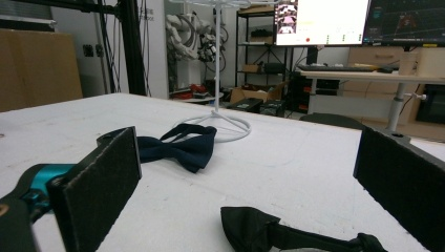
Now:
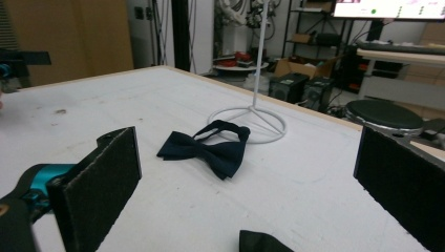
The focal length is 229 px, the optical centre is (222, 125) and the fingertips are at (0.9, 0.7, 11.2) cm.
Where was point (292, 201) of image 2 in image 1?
[267, 181]
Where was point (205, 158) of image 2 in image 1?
[174, 156]
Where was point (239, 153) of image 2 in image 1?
[209, 146]
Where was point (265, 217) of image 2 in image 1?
[243, 198]
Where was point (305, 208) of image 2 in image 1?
[281, 185]
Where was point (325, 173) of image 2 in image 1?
[294, 157]
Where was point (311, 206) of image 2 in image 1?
[286, 183]
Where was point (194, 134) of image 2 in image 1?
[160, 138]
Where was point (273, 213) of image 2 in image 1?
[251, 193]
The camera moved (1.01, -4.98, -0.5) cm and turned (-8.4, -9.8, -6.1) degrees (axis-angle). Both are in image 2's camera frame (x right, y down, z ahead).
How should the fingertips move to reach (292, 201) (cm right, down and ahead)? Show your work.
Match in image 1: (267, 181)
Lens distortion: small
Without the rotation = (267, 181) rotated by (8.4, 9.8, 6.1) degrees = (303, 155)
Shift in y = 155 - 201 = -46 px
Pixels from centre = 155 - 125 = 30 px
Depth = (focal length * move down - pixels from centre * move ahead) / shift = (229 * (-4.98) - 30 * (-0.5)) / (-46) = (-1140.42 - (-15)) / (-46) = -1125.42 / (-46) = 24.5 cm
Right of the camera = (x - centre x) * depth / focal length = (292 - 222) * 24.5 / 229 = 7.5 cm
Down from the camera = (y - centre y) * depth / focal length = (201 - 125) * 24.5 / 229 = 8.1 cm
Offset = (right, down, depth) - fingertips = (7.5, 8.1, 24.5) - (0.9, 0.7, 11.2) = (6.6, 7.4, 13.3) cm
Between the fingers? no
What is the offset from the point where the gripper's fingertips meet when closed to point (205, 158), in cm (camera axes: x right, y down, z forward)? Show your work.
Match in image 1: (174, 156)
Lens distortion: small
Without the rotation = (174, 156) rotated by (8.4, 9.8, 6.1) degrees = (213, 119)
Shift in y = 119 - 158 = -39 px
Pixels from centre = 119 - 125 = -6 px
Depth = (focal length * move down - pixels from centre * move ahead) / shift = (229 * (-4.98) - (-6) * (-0.5)) / (-39) = (-1140.42 - 3) / (-39) = -1143.42 / (-39) = 29.3 cm
Right of the camera = (x - centre x) * depth / focal length = (205 - 222) * 29.3 / 229 = -2.2 cm
Down from the camera = (y - centre y) * depth / focal length = (158 - 125) * 29.3 / 229 = 4.2 cm
Offset = (right, down, depth) - fingertips = (-2.2, 4.2, 29.3) - (0.9, 0.7, 11.2) = (-3.1, 3.5, 18.1) cm
Between the fingers? no
